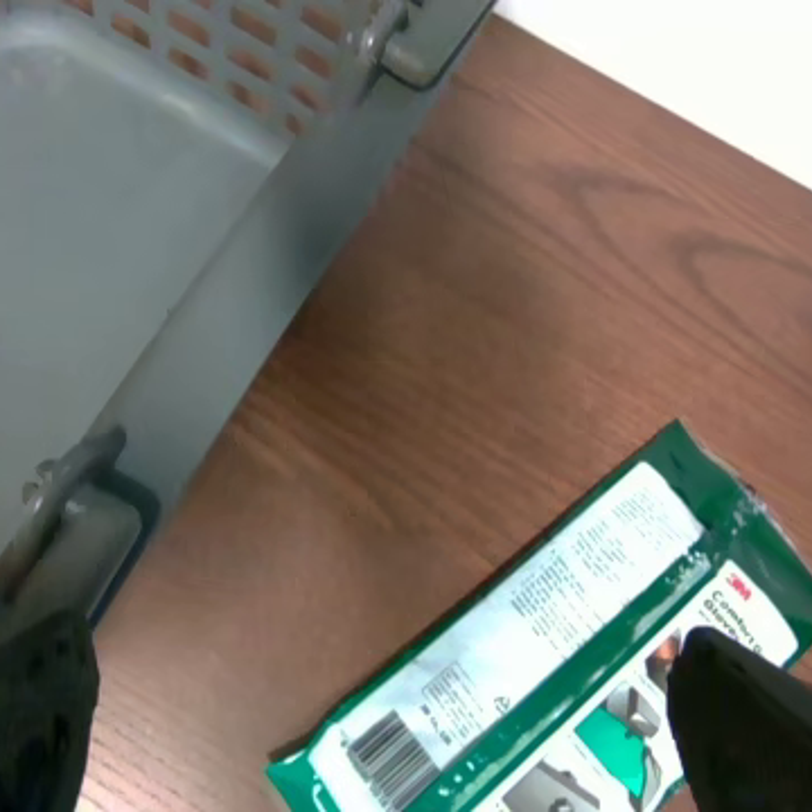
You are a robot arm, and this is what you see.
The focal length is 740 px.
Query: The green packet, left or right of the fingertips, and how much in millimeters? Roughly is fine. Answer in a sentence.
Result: To be in line with the green packet, the fingertips should slide 67 millimetres to the right.
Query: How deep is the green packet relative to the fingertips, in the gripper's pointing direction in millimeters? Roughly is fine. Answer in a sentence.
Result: The forward distance from the fingertips along the approach axis to the green packet is 182 millimetres.
